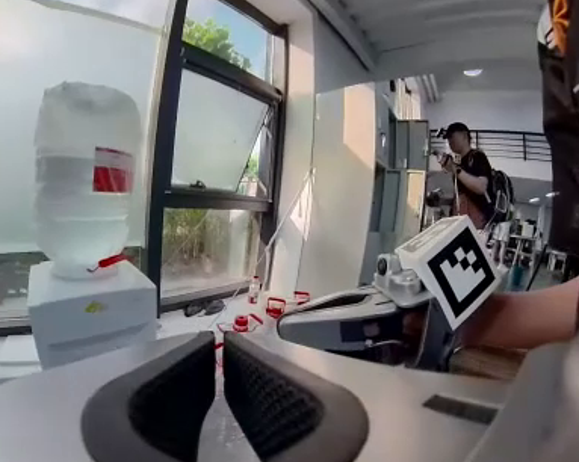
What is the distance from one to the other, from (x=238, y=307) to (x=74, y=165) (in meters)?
1.28

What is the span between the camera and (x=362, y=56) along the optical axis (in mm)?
2162

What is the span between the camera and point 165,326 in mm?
1028

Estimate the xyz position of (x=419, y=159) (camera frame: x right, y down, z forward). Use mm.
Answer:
(1014, -525, 1706)

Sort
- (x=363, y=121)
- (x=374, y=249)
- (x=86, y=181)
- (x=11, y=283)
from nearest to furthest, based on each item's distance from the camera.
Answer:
(x=86, y=181), (x=11, y=283), (x=363, y=121), (x=374, y=249)

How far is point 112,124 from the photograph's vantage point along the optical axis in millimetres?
384

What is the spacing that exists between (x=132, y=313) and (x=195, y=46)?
1.41 m

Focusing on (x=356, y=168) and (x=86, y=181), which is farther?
(x=356, y=168)

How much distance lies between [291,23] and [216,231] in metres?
1.85

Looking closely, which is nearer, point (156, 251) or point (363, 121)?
point (156, 251)

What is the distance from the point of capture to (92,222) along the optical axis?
373 mm

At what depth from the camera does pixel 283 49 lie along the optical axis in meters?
1.58

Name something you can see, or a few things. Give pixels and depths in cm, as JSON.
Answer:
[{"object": "dispenser", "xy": [88, 307], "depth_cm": 35.3}]

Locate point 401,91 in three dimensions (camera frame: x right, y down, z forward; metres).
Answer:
(3.125, -3.537, 5.501)

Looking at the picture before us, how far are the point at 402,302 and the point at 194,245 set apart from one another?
1.38 metres

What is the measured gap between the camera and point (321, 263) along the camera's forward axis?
5.106 feet

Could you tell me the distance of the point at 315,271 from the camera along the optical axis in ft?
5.20

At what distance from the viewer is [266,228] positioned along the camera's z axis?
5.894 feet
